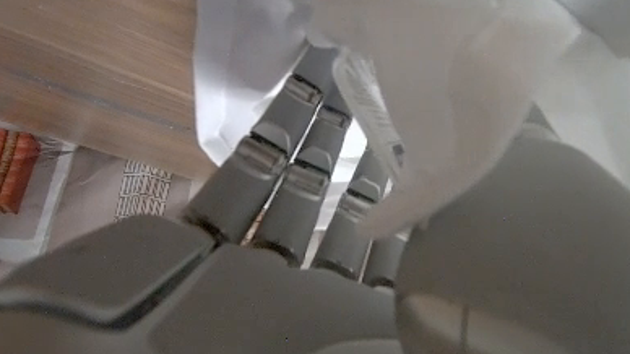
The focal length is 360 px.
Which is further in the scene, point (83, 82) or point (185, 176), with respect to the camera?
point (185, 176)

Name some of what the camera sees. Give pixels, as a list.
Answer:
- cloth (530, 56)

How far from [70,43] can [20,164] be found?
43.4cm

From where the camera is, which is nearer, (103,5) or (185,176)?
(103,5)

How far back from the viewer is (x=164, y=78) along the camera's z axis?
254 mm

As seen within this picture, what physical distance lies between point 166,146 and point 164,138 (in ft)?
0.12

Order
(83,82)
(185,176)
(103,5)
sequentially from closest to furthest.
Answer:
(103,5) → (83,82) → (185,176)

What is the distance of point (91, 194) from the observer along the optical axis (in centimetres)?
59.2

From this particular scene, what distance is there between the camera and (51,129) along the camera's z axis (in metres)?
0.53

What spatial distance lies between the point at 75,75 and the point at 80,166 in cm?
34.9

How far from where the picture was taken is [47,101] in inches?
15.36

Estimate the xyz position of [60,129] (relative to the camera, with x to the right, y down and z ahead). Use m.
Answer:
(-0.308, -0.054, 0.508)

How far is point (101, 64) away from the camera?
10.23 inches

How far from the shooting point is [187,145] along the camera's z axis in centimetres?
41.0

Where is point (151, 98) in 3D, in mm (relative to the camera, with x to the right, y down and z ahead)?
(-119, -54, 297)

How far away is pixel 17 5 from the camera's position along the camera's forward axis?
219 millimetres

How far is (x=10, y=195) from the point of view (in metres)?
0.58

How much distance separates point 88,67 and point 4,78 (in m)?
0.14
